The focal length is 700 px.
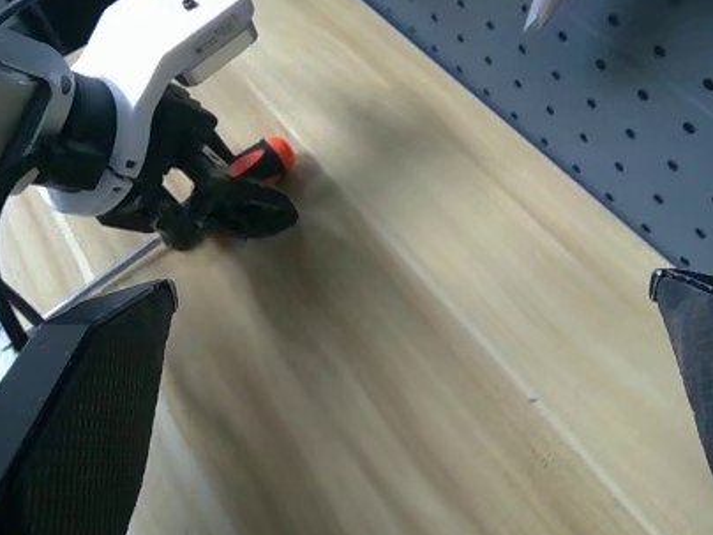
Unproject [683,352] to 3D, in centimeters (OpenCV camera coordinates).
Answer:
(4.6, 1.2, 9.9)

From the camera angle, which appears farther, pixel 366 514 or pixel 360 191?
pixel 360 191

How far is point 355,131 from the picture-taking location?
0.415 metres

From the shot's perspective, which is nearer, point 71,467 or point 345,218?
point 71,467

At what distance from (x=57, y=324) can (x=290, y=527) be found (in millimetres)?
245

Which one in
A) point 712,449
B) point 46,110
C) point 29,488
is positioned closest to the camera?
point 29,488

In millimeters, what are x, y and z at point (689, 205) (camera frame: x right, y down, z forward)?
(148, -28, 309)

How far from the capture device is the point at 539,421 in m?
0.312

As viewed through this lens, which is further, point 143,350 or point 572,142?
point 572,142

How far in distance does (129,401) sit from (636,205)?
308 millimetres

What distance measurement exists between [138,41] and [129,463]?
242 millimetres

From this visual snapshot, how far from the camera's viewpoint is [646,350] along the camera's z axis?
0.321 meters

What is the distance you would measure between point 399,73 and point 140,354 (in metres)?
0.372

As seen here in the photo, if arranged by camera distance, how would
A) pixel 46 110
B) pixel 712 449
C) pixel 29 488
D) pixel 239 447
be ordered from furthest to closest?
pixel 239 447 → pixel 46 110 → pixel 712 449 → pixel 29 488

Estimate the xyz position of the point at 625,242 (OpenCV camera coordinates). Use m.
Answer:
(0.136, -0.013, 0.351)

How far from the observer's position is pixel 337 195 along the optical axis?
39.2 cm

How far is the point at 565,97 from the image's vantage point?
0.342m

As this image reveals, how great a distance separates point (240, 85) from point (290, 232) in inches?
4.86

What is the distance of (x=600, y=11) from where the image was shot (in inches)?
11.36

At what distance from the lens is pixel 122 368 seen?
84 millimetres

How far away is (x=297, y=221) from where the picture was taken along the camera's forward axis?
1.266ft

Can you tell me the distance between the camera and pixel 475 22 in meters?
0.373

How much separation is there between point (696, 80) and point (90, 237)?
32.0 centimetres
